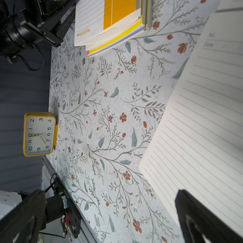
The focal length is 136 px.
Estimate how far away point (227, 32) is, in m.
0.137
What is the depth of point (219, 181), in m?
0.142
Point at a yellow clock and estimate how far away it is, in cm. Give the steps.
Pixel: (39, 134)
Edge pixels: (40, 155), (40, 111)
Size in the image = 155 − 111 = 44 px
Physical size ≈ 15.3 cm
Depth = focal length × physical size / size in the image = 136 × 15.3 / 44 = 47.3 cm
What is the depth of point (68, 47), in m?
0.431
